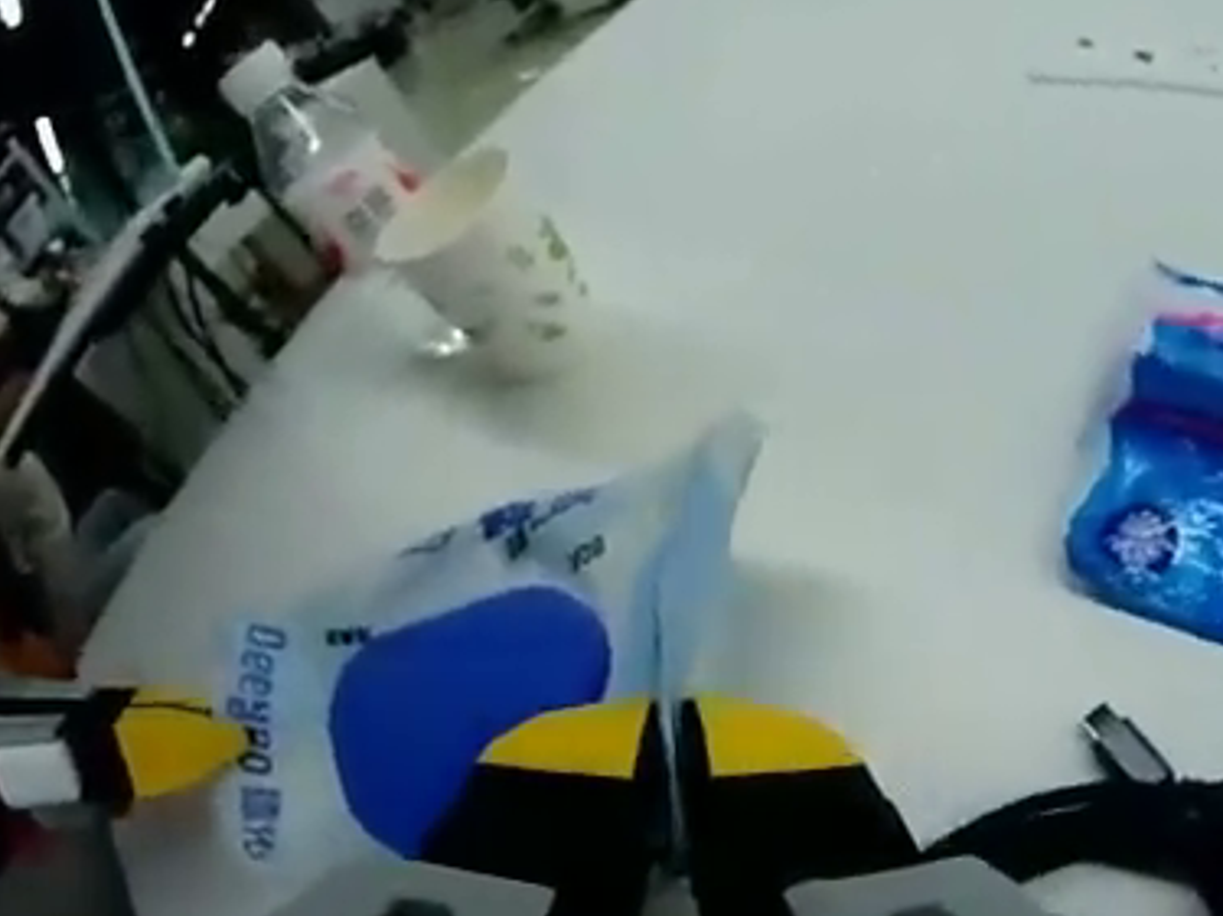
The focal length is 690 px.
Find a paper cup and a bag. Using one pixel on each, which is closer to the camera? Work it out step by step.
Paper cup: pixel (487, 259), depth ≈ 24.2 cm
Bag: pixel (569, 598), depth ≈ 15.9 cm
Comparison: 15.9 < 24.2
Closer: bag
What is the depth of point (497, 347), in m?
0.274
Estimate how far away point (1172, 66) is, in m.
0.234
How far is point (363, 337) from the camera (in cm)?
41.3
